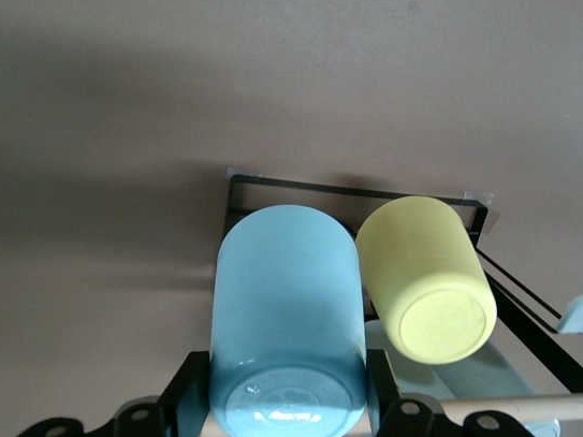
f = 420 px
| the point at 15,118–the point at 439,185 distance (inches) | 12.8 |
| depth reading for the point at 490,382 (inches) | 10.3 |
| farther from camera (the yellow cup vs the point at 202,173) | point at 202,173 |
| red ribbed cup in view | no |
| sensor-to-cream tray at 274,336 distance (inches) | can't see any cream tray |
